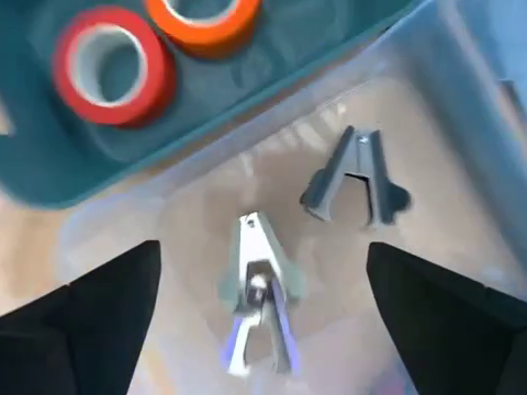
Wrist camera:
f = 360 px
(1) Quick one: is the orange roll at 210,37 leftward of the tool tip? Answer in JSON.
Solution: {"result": true}
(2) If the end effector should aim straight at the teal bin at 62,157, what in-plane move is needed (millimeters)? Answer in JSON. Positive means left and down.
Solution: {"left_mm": 102, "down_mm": -9}
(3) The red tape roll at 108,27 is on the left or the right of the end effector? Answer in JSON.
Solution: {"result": "left"}
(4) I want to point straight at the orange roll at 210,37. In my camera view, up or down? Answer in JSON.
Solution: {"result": "up"}
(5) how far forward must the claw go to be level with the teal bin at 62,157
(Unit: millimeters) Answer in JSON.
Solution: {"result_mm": 88}
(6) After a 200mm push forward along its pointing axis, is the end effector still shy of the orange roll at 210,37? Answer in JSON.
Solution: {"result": false}
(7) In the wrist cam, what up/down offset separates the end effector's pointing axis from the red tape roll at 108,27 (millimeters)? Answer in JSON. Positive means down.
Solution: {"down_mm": -74}
